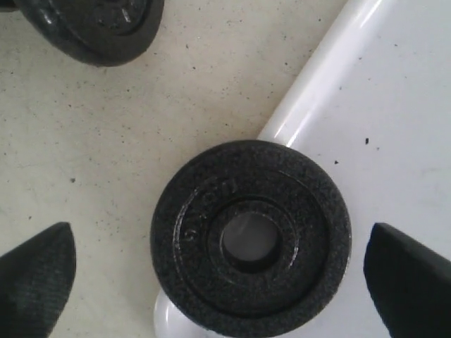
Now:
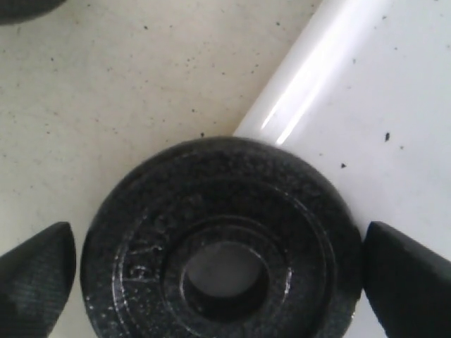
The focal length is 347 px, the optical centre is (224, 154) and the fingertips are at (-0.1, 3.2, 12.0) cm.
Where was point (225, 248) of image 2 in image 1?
[251, 219]
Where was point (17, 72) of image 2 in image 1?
[102, 100]
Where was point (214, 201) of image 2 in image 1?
[243, 183]
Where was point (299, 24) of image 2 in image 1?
[301, 63]
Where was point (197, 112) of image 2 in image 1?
[229, 125]
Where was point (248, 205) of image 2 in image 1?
[267, 187]
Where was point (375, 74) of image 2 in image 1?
[356, 96]
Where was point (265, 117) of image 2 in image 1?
[278, 128]
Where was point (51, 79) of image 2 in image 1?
[126, 104]
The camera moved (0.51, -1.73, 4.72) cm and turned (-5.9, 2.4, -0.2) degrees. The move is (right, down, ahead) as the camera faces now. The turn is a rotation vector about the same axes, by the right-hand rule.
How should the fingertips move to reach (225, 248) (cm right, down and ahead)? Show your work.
In image 1: (251, 219)
Lens distortion: small
With the camera's turn undone = (251, 219) rotated by (5.9, -2.4, 0.2) degrees = (236, 183)
Disparity in y = 183 - 248 = -65 px
Pixels from centre = 183 - 154 = 29 px
Depth = (focal length * move down - pixels from centre * move ahead) / disparity = (347 * (-1.73) - 29 * 4.72) / (-65) = (-600.31 - 136.88) / (-65) = -737.19 / (-65) = 11.3 cm
Right of the camera = (x - centre x) * depth / focal length = (225 - 224) * 11.3 / 347 = 0.0 cm
Down from the camera = (y - centre y) * depth / focal length = (248 - 154) * 11.3 / 347 = 3.1 cm
From the fingertips = (right, down, depth) - fingertips = (0.0, 3.1, 11.3) - (-0.1, 3.2, 12.0) = (0.1, -0.1, -0.7) cm
Is that point where the fingertips would close? yes
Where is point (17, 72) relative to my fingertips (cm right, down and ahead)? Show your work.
In image 1: (102, 100)
Lens distortion: small
With the camera's turn undone = (102, 100) rotated by (5.9, -2.4, 0.2) degrees = (83, 61)
Disparity in x = 83 - 17 = 66 px
Pixels from centre = 83 - 224 = -141 px
Depth = (focal length * move right - pixels from centre * move ahead) / disparity = (347 * 0.51 - (-141) * 4.72) / 66 = (176.97 - (-665.52)) / 66 = 842.49 / 66 = 12.8 cm
Right of the camera = (x - centre x) * depth / focal length = (17 - 224) * 12.8 / 347 = -7.6 cm
Down from the camera = (y - centre y) * depth / focal length = (72 - 154) * 12.8 / 347 = -3.0 cm
From the fingertips = (right, down, depth) - fingertips = (-7.6, -3.0, 12.8) - (-0.1, 3.2, 12.0) = (-7.5, -6.2, 0.8) cm
Is that point where the fingertips would close? no
